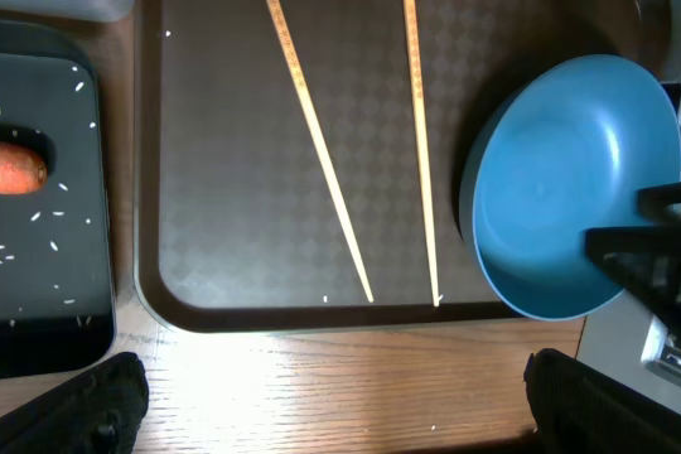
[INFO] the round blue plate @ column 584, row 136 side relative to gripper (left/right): Right
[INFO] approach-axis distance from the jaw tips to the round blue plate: 10.9 inches
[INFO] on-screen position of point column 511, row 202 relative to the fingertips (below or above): Above
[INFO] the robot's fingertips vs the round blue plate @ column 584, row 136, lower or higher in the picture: Lower
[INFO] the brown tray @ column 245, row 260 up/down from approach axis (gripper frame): 3.0 inches down
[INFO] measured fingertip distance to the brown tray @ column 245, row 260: 8.0 inches
